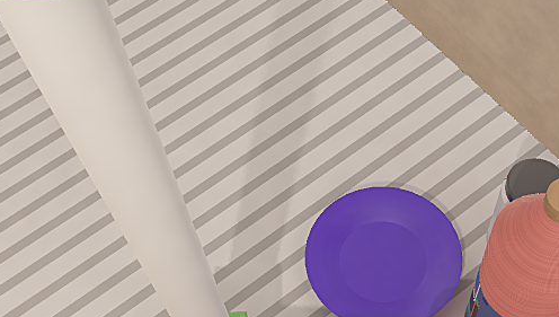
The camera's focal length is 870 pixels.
more distant: the bottle located at <532, 276> or the plate located at <383, 258>: The plate.
distance to the spot at pixel <338, 1> minus distance to the spot at pixel <123, 272>: 172 mm.
Distance (the bottle located at <532, 276>, the spot at pixel <286, 18>): 563 mm.
the spot at pixel <286, 18> camera depth: 1121 mm.
the spot at pixel <435, 276> vs the spot at pixel <295, 93> closest: The spot at pixel <435, 276>.
the spot at pixel <408, 263> z distance from camera: 933 mm.
the spot at pixel <43, 160> observed depth: 1038 mm.
